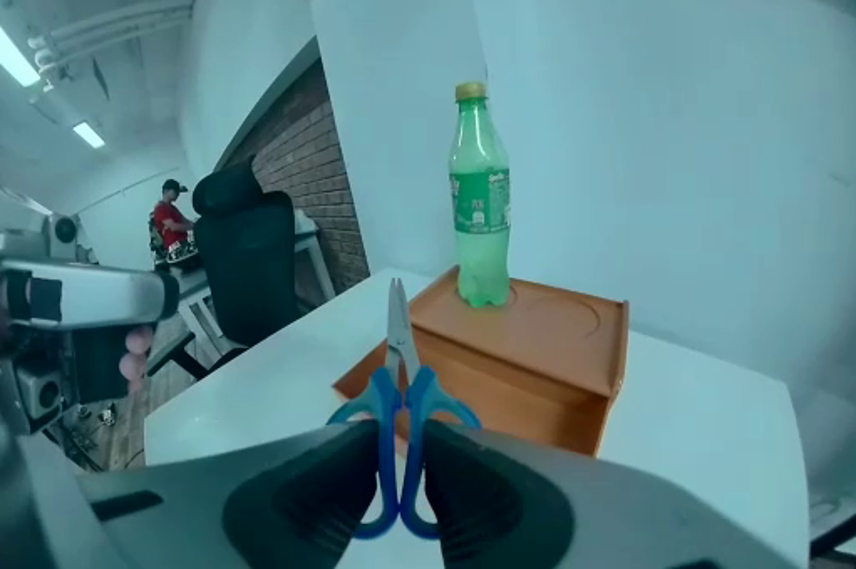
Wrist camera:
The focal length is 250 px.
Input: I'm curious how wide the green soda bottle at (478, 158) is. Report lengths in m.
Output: 0.055m.
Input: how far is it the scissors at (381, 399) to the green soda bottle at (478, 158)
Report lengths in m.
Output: 0.220m.
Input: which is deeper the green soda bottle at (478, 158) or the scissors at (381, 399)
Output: The green soda bottle.
